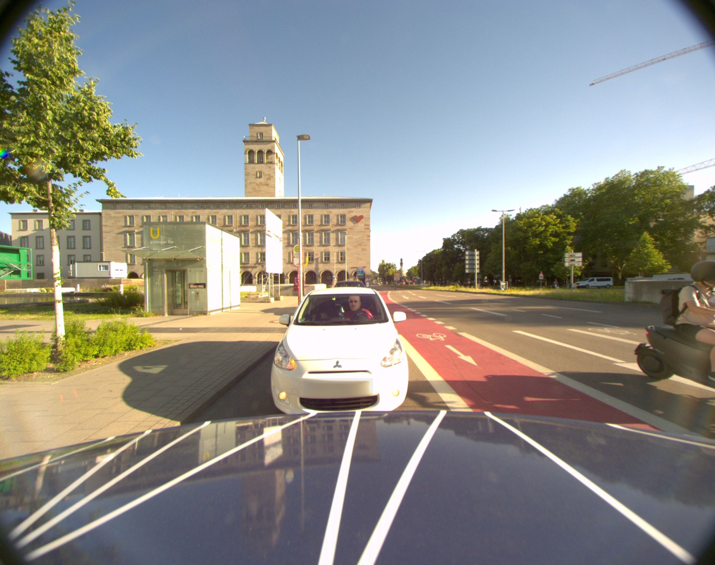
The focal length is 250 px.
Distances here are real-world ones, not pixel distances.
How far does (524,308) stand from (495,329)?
6.50 meters

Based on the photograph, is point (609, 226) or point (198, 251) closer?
point (198, 251)

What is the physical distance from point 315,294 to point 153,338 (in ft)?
68.6

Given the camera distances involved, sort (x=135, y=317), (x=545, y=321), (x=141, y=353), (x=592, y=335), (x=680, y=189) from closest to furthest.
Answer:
(x=141, y=353)
(x=592, y=335)
(x=545, y=321)
(x=135, y=317)
(x=680, y=189)

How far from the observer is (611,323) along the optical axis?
8.61 metres

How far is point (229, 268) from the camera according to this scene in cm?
1342

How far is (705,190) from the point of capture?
52019mm

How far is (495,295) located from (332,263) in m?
37.9

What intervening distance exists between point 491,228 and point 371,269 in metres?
40.2

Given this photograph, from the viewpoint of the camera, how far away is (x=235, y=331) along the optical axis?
8.30 meters

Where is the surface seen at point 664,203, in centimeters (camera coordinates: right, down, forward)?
(6238, -1662, 5122)

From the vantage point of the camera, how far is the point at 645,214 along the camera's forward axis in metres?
52.6

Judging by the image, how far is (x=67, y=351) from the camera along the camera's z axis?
454 centimetres

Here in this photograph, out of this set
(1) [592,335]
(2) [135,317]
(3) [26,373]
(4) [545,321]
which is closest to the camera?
(3) [26,373]

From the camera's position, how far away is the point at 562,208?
66414 mm

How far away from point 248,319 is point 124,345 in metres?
5.39

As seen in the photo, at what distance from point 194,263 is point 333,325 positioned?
972cm

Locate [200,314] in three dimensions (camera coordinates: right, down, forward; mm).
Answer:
(-7164, 1340, 11364)

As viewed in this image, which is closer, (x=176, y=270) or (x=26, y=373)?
(x=26, y=373)

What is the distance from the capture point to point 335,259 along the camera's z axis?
183 feet

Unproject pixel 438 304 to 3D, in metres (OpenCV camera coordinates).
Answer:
(5.33, 1.29, 16.87)

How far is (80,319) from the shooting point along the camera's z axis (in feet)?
35.0

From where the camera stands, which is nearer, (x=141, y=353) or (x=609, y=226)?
(x=141, y=353)
